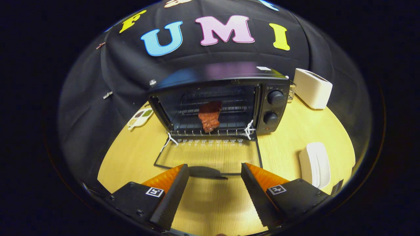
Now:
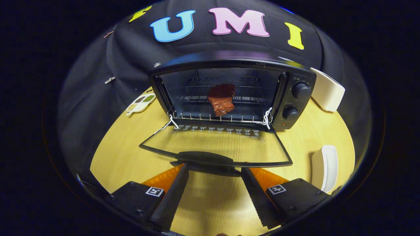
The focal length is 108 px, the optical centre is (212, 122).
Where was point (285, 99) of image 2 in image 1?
[262, 107]
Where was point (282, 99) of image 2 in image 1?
[260, 107]
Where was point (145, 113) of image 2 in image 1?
[145, 127]
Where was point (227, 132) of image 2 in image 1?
[218, 139]
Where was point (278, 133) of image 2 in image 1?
[264, 136]
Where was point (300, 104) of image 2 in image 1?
[278, 109]
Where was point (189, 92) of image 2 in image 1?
[184, 107]
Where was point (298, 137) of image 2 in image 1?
[284, 138]
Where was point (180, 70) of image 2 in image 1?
[172, 91]
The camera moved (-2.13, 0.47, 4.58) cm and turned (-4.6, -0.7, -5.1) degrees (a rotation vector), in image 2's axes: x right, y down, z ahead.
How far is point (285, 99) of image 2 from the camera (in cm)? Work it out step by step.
Same point in image 1: (262, 107)
Lens distortion: too large to triangulate
Estimated depth ≈ 17.0 cm
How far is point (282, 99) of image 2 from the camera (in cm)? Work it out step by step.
Same point in image 1: (260, 107)
Lens distortion: too large to triangulate
Estimated depth ≈ 17.2 cm
